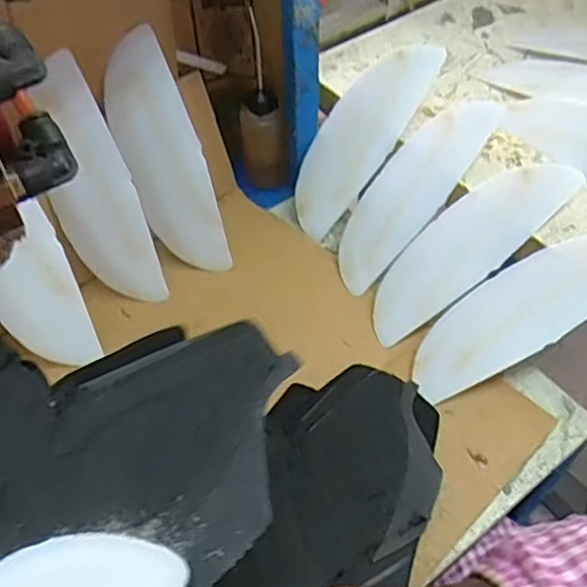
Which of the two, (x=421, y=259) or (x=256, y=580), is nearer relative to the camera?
(x=256, y=580)

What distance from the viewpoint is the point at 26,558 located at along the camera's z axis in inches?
9.58

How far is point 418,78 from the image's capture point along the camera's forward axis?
2.065ft

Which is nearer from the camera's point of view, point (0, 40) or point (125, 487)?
point (0, 40)

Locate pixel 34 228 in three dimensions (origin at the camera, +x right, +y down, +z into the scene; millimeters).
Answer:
(-209, -53, 509)

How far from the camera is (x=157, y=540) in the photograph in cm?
24.8

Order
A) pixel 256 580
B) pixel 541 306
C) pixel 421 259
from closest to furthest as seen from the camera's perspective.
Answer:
pixel 256 580
pixel 541 306
pixel 421 259

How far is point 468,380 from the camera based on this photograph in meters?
0.508

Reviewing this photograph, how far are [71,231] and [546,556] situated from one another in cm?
45.2

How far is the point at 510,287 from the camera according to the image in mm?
529

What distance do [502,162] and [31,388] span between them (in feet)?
1.609

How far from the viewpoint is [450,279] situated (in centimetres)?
55.7

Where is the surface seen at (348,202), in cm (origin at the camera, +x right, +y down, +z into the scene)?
(5.5, -9.1, 63.0)

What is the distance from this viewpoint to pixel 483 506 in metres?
0.467

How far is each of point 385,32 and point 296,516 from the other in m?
0.571

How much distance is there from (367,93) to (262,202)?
0.157 metres

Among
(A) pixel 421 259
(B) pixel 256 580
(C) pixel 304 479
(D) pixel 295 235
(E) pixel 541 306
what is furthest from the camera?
(D) pixel 295 235

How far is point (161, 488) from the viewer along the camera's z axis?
0.257 metres

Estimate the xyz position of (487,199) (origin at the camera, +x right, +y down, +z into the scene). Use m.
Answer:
(0.178, -0.086, 0.576)

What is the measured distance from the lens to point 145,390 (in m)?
0.271

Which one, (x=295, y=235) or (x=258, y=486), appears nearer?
(x=258, y=486)

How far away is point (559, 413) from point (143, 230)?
15.16 inches

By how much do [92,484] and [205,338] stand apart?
0.251ft
